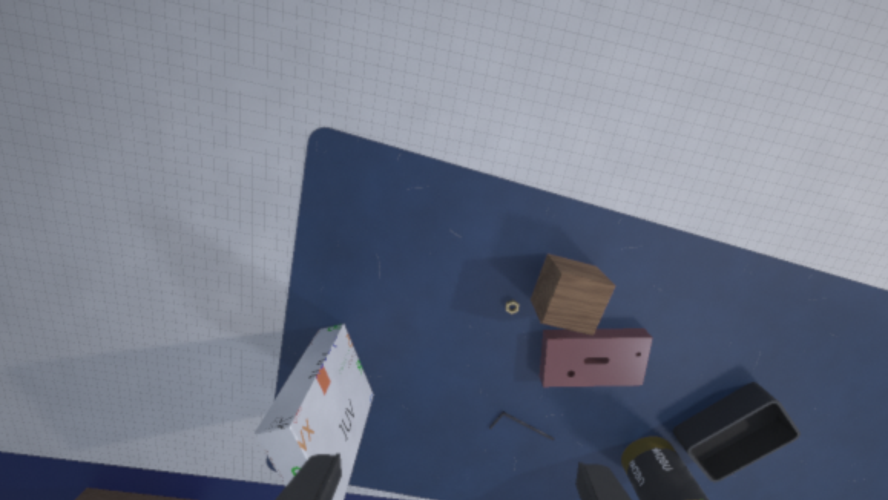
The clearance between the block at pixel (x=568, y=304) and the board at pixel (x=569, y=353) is 2 cm.
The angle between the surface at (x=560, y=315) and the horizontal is 0 degrees.
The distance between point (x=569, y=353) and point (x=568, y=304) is 7 cm.
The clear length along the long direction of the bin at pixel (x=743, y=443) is 8 cm.
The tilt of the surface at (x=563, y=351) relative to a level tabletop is 0 degrees.
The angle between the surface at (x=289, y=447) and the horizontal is 1 degree.
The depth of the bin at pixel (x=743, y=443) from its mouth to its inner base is 2 cm.
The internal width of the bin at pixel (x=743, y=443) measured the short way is 5 cm.
